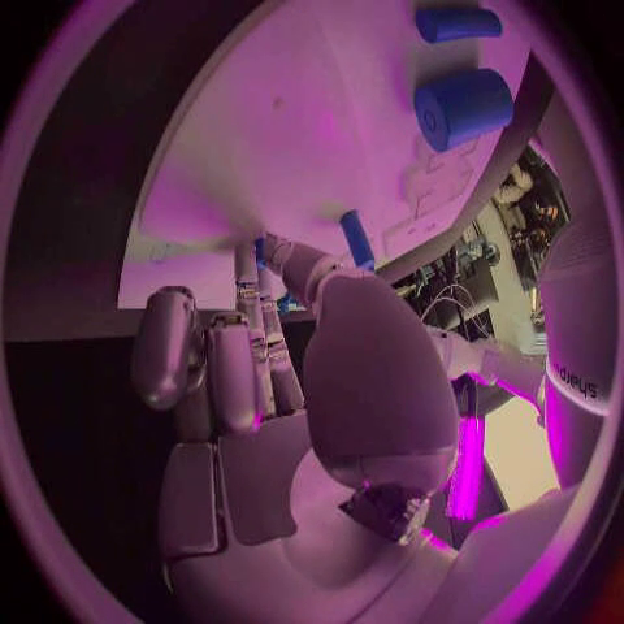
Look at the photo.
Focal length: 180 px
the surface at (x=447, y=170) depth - 0.105m.
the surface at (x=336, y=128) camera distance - 0.074m.
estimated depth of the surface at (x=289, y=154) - 0.081m.
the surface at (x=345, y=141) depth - 0.083m.
